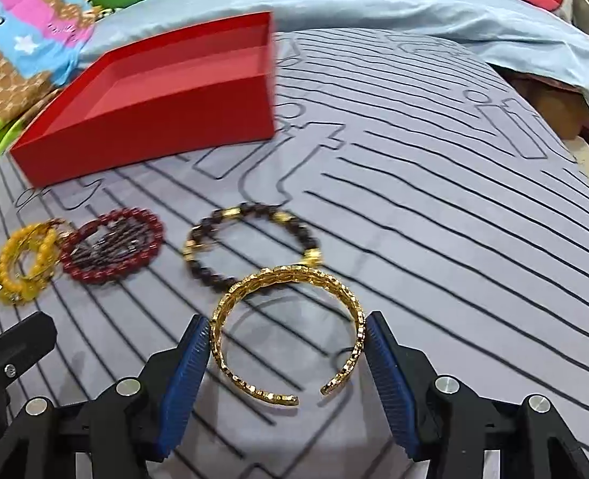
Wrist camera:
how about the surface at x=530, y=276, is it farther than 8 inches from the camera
Nope.

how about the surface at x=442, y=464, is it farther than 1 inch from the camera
Yep.

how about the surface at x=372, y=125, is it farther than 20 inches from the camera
Nope.

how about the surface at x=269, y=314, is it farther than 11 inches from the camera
Nope.

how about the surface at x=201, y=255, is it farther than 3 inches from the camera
Yep.

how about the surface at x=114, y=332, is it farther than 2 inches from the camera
Yep.

